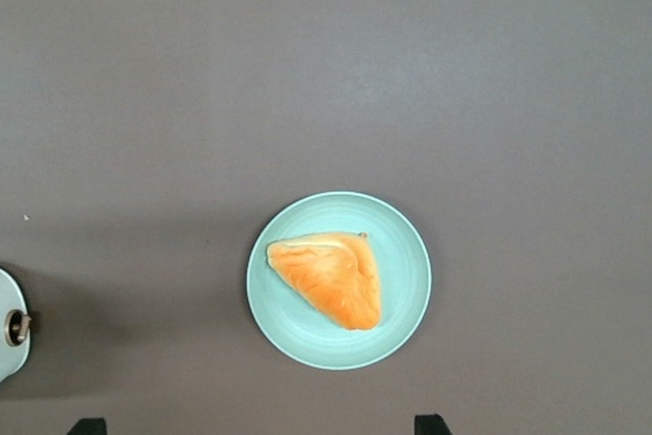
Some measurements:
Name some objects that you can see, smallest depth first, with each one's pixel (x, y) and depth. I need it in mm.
- bread slice: [336, 273], 537 mm
- light green plate: [285, 319], 586 mm

